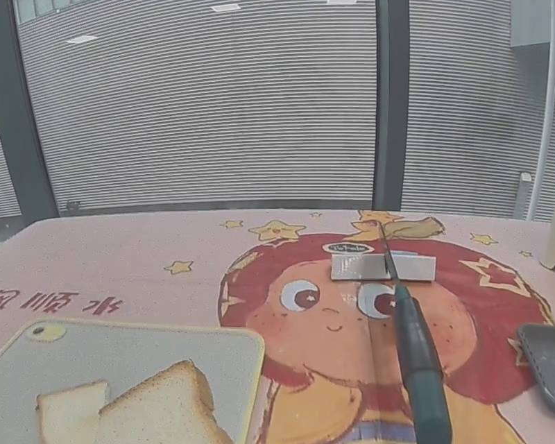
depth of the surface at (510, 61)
113 centimetres
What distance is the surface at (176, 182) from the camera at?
146 centimetres
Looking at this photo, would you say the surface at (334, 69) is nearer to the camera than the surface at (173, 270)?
no
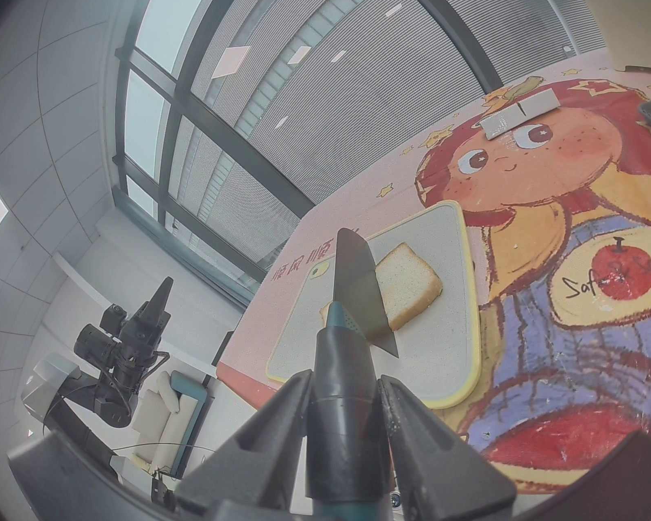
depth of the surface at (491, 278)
12 centimetres
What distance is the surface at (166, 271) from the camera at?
272 centimetres
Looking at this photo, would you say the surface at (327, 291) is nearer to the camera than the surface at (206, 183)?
yes
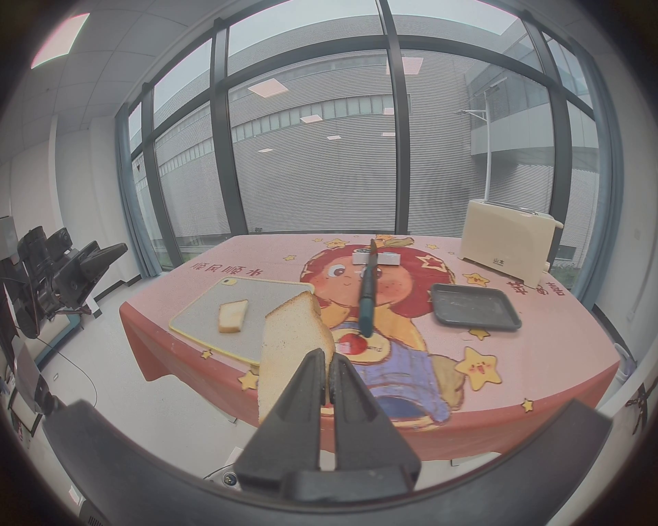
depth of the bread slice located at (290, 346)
10 centimetres
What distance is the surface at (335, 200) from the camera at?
138 centimetres
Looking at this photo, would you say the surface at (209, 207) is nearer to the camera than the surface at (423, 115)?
no
